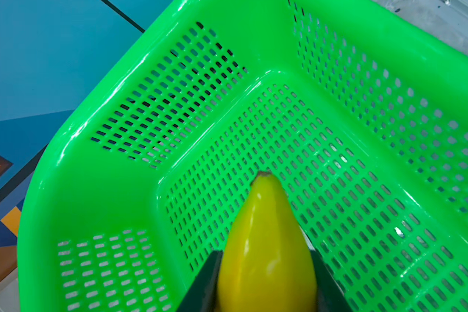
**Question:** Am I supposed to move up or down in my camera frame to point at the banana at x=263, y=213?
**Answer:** up

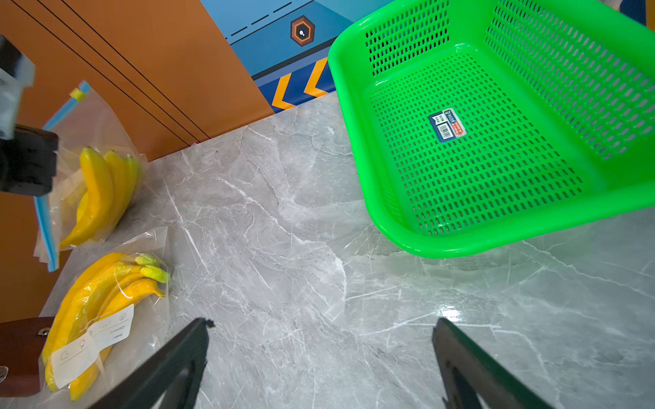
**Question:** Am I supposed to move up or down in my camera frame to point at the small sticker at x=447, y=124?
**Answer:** up

